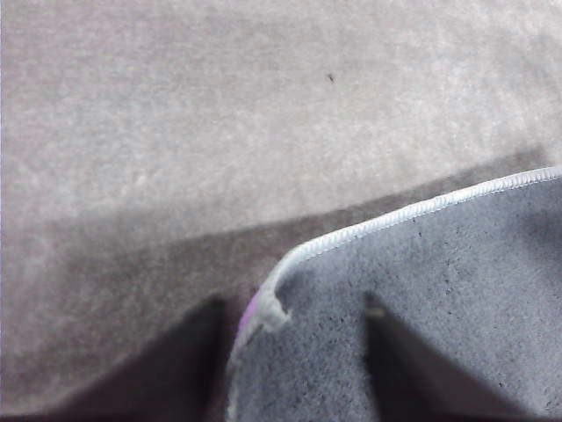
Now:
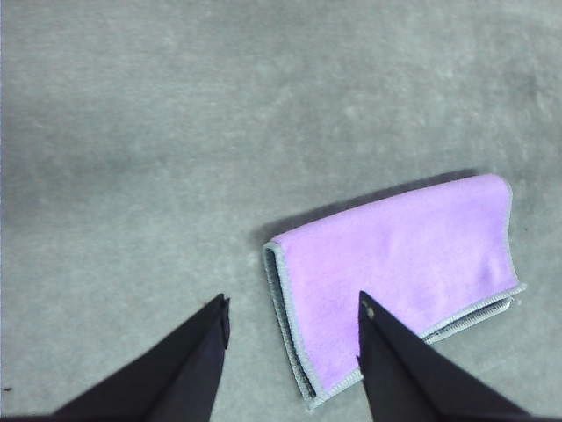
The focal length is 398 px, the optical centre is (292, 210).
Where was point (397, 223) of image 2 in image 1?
out of view
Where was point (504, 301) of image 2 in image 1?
out of view
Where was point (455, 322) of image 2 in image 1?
out of view
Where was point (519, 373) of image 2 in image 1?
out of view
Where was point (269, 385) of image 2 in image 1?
out of view
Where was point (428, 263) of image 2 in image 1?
out of view
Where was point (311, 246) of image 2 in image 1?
out of view
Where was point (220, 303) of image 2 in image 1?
on the gripper
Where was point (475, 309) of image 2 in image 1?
out of view
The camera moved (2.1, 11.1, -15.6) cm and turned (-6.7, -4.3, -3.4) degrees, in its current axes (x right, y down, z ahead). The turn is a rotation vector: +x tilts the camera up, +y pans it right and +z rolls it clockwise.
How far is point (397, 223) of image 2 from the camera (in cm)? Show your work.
In image 1: out of view, so can't triangulate
Depth by eye ≈ 31.5 cm
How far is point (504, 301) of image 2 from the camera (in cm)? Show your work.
In image 1: out of view, so can't triangulate
Depth by eye ≈ 37.4 cm
